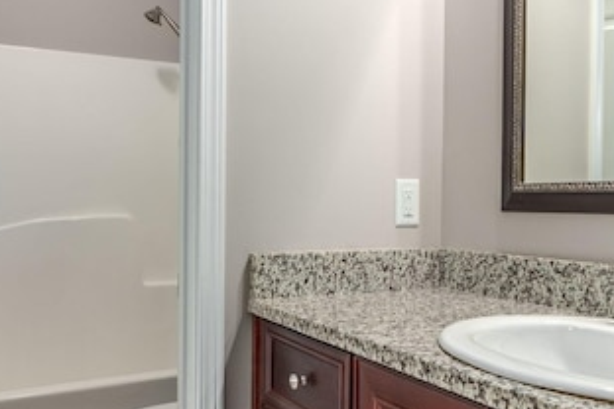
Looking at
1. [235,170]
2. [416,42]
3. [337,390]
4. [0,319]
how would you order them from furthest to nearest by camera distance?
[0,319] > [416,42] > [235,170] > [337,390]

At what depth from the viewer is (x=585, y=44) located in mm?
1317

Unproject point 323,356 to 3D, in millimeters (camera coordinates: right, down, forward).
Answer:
(26, 284, 1064)

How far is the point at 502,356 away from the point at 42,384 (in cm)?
230

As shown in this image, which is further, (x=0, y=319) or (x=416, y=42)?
(x=0, y=319)

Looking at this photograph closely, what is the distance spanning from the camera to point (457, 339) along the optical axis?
90 centimetres

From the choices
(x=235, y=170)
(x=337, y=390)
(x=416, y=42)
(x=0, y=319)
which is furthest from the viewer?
(x=0, y=319)

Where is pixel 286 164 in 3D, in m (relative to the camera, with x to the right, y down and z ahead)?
(-0.05, -0.09, 1.35)

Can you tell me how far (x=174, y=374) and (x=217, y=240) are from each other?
1.31m

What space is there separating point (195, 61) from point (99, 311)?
1772mm

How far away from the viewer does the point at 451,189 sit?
5.15 ft

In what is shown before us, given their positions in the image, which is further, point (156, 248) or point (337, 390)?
point (156, 248)

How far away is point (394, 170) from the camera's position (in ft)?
4.97

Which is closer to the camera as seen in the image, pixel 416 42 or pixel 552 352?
pixel 552 352

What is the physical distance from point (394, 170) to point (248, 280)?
1.60 ft

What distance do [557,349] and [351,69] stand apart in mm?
775

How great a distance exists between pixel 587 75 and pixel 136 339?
7.22 feet

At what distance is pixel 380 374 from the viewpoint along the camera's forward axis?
0.95m

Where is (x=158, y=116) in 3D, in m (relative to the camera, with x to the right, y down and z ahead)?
(-0.74, -0.43, 2.78)

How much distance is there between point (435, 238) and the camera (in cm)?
159

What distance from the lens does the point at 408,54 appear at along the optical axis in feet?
5.05

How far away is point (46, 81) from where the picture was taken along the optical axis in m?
2.49

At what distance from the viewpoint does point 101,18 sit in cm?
264
